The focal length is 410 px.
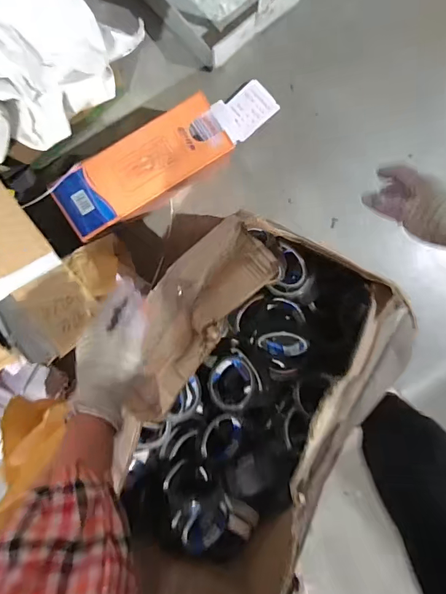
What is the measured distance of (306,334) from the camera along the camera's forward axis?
28.63 inches

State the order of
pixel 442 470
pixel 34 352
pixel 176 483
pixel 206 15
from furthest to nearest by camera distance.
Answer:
1. pixel 206 15
2. pixel 176 483
3. pixel 34 352
4. pixel 442 470

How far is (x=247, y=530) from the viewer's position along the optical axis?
0.74m

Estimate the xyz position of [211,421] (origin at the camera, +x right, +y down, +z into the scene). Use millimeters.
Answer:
(-18, 208, 718)

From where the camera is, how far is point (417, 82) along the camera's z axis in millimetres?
878

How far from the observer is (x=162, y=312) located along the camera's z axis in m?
0.61

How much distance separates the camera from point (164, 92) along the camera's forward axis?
32.60 inches

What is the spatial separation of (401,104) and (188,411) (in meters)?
0.81

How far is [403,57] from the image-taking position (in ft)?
2.83

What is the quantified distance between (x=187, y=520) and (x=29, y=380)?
0.38 meters

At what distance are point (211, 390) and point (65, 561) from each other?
1.391 feet

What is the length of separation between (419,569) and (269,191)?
2.128 feet

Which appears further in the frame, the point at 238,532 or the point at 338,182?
the point at 338,182

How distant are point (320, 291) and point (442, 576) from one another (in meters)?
0.39

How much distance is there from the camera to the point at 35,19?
48.5cm

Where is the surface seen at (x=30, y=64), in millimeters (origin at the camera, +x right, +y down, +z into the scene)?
(-243, -296, 493)

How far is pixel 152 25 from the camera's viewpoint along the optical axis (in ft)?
2.66

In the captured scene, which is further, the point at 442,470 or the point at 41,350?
the point at 41,350

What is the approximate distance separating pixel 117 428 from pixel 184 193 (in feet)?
1.85

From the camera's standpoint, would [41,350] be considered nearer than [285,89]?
Yes

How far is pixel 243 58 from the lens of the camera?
0.81 m

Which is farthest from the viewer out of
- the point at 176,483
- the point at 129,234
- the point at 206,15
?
the point at 129,234

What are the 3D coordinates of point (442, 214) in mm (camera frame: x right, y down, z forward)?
(215, -83, 391)
